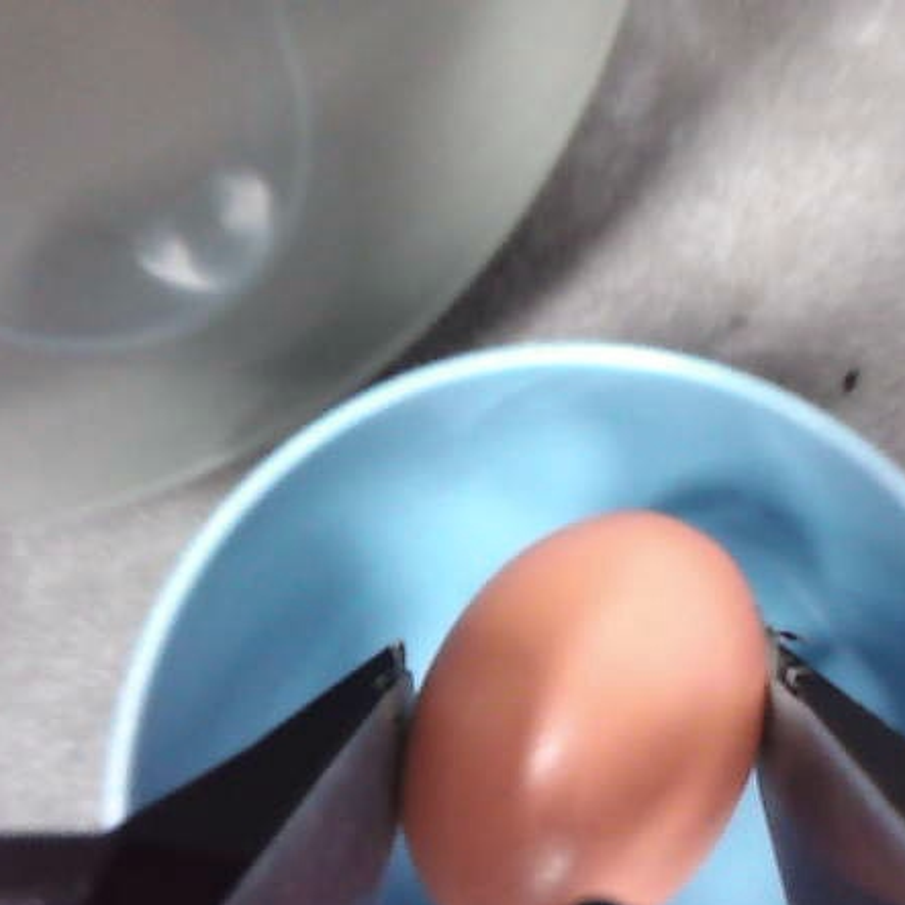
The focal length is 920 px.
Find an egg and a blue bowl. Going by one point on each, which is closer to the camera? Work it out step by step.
Egg: pixel (589, 724), depth ≈ 10.4 cm
Blue bowl: pixel (366, 532), depth ≈ 14.1 cm
Compare the depths: 10.4 < 14.1
Answer: egg
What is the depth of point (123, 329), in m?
0.16
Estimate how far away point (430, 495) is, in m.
0.14
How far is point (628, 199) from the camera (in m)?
0.18
